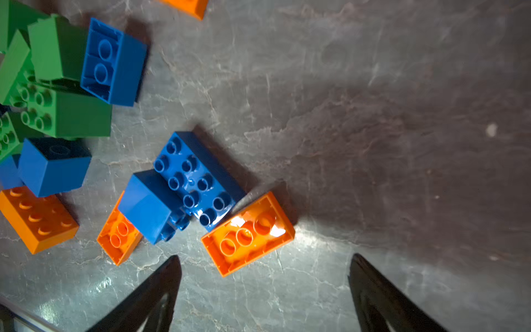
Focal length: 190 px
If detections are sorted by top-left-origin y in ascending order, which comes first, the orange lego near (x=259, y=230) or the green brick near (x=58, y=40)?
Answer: the green brick
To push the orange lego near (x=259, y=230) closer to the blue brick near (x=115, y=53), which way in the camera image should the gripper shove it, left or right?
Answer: left
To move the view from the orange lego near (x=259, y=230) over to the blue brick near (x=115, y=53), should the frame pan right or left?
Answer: left
